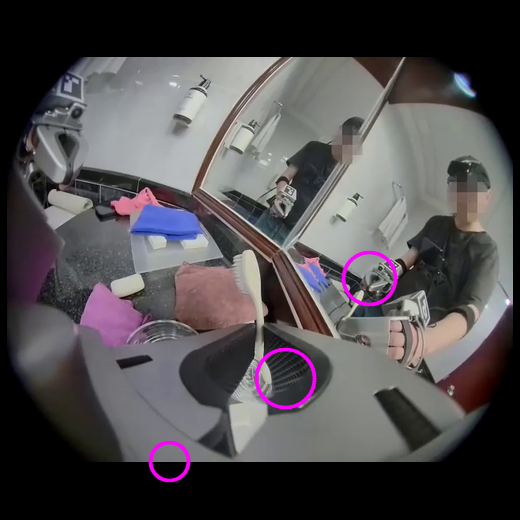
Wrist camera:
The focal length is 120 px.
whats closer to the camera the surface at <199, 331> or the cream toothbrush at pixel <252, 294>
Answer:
cream toothbrush at pixel <252, 294>
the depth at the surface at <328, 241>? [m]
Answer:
0.674
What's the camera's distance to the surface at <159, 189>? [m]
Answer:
0.320
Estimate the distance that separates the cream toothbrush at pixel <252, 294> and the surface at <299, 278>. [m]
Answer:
0.106
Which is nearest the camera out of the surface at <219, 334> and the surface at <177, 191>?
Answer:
surface at <219, 334>
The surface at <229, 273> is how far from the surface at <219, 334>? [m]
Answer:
0.210
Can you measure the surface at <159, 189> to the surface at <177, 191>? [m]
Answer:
0.075
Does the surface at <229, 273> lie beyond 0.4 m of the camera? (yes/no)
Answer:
no
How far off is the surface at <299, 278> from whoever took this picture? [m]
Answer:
0.186
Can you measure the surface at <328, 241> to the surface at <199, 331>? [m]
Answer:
0.765
